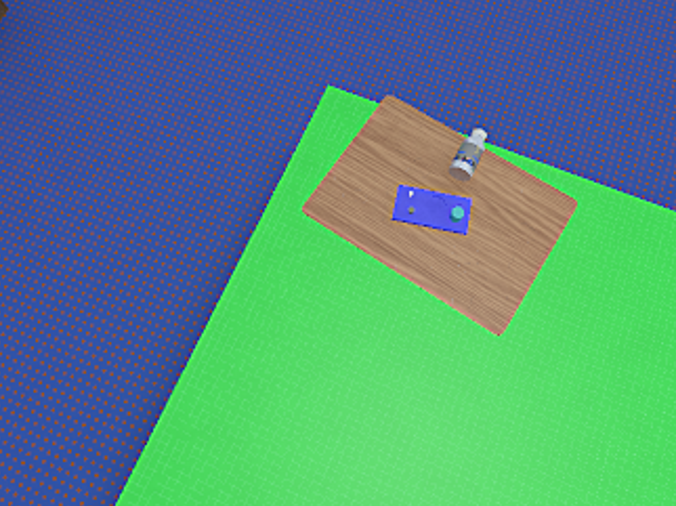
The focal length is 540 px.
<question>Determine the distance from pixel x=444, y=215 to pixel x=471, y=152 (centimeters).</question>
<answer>approximately 13.6 cm</answer>
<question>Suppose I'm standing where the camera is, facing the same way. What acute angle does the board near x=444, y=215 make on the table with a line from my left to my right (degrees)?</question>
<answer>approximately 12°</answer>
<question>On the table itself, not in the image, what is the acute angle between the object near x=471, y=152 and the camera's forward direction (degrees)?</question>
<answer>approximately 26°</answer>
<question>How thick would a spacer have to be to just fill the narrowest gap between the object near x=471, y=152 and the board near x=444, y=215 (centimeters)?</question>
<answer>approximately 3.5 cm</answer>
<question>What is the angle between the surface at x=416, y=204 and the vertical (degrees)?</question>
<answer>approximately 88°</answer>
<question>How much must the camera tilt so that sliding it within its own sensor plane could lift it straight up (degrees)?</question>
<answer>approximately 71°</answer>
